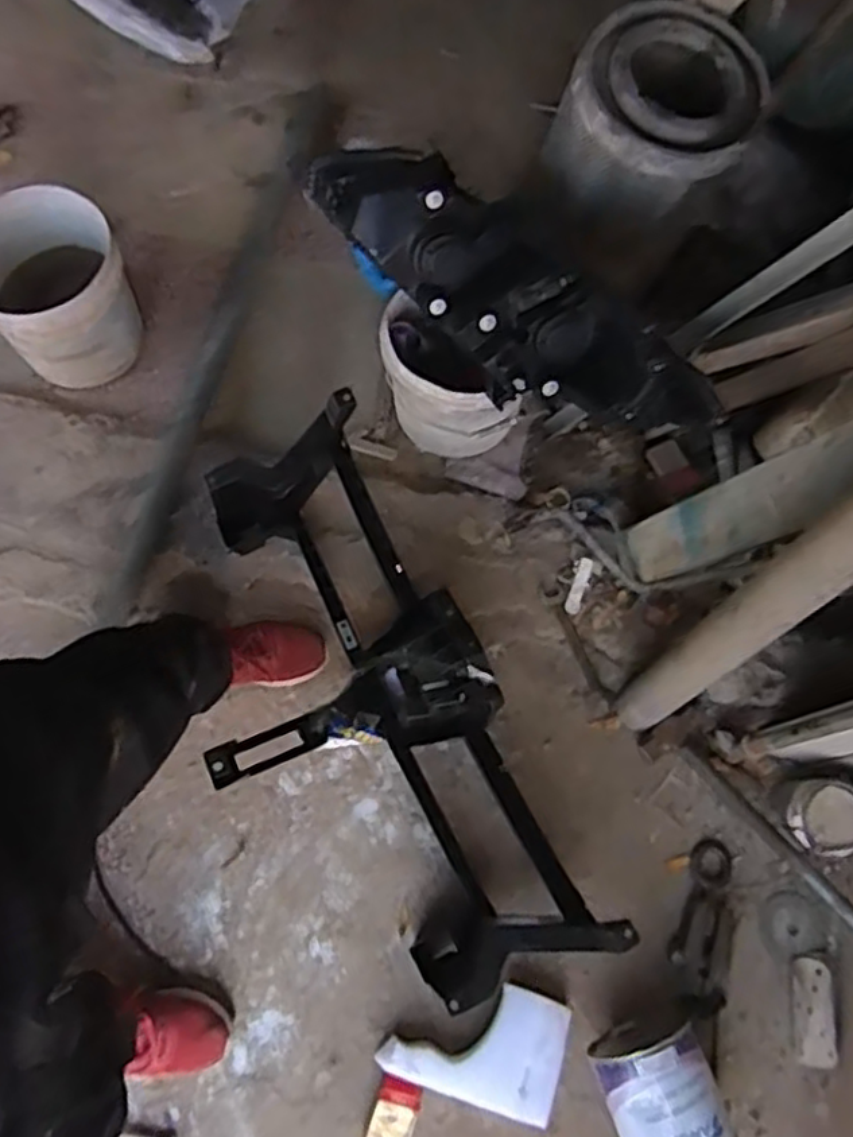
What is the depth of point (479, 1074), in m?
1.206
